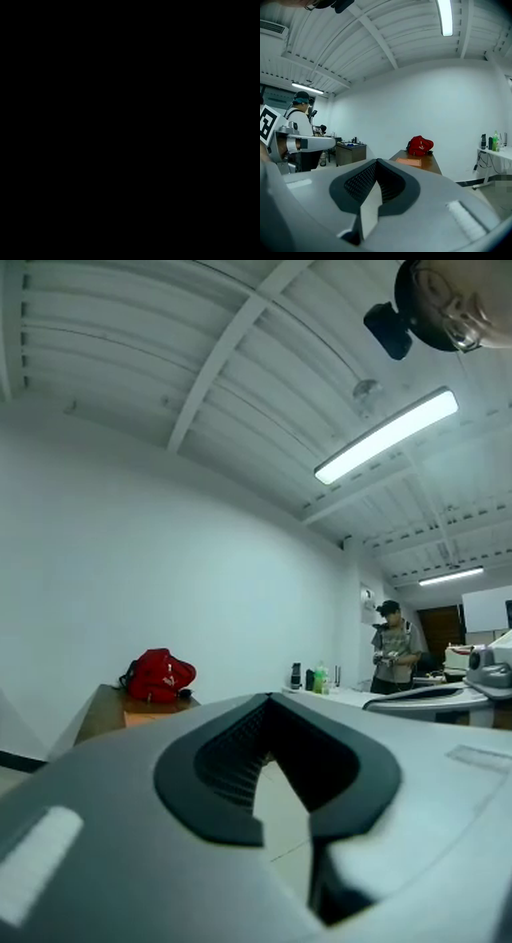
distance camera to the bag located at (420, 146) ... 105 cm.
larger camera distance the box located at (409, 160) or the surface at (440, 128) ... The surface at (440, 128).
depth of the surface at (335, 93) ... 289 cm.
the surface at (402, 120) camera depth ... 147 cm.
